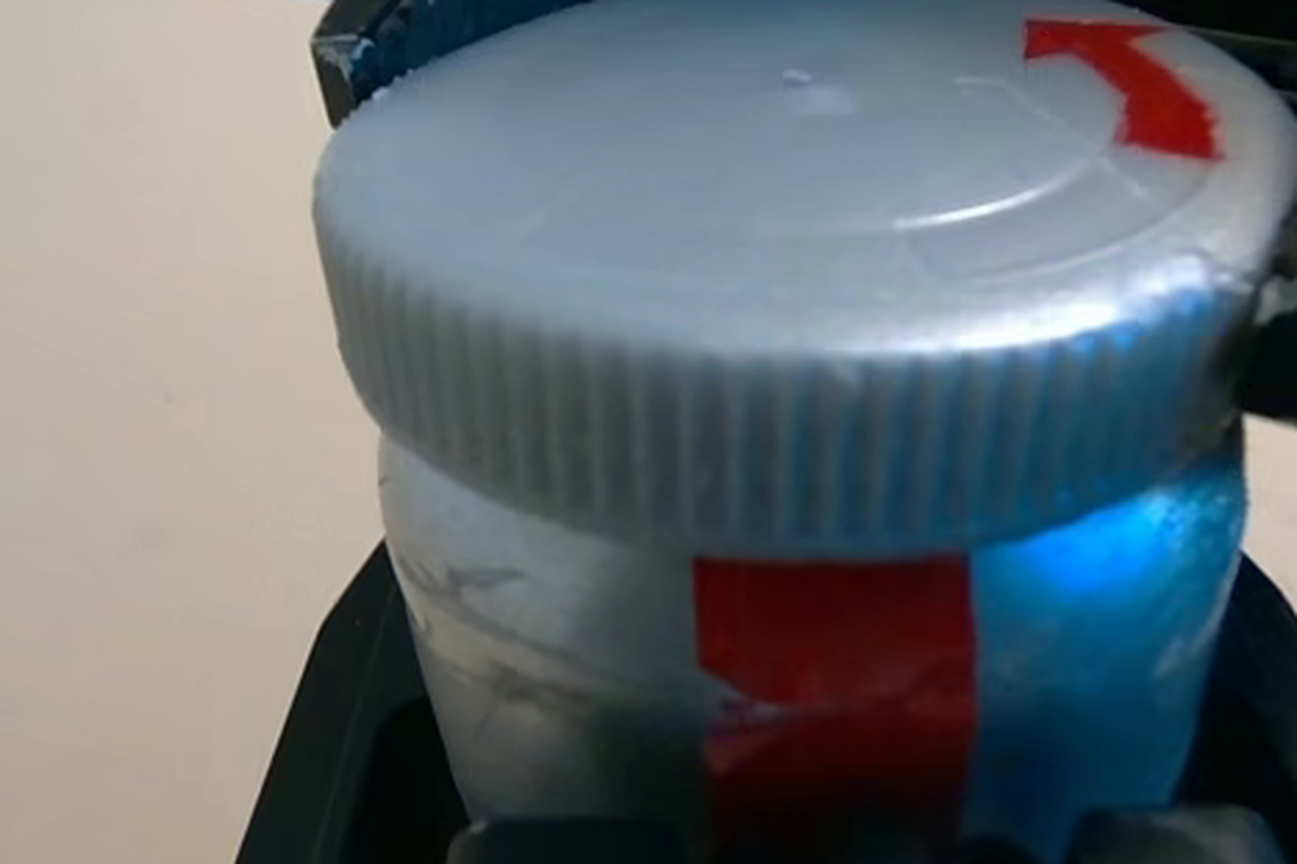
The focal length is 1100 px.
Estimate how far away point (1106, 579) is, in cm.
6.5
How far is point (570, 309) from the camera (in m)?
0.057
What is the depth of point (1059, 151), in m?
0.068
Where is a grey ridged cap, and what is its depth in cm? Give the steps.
Position in the image: (801, 262)
Opposite edges: (326, 261), (1267, 261)
Apparent size = 1267 - 326 = 941 px
Physical size ≈ 5.4 cm
Depth = focal length * physical size / apparent size = 1100 * 5.4 / 941 = 6.3 cm
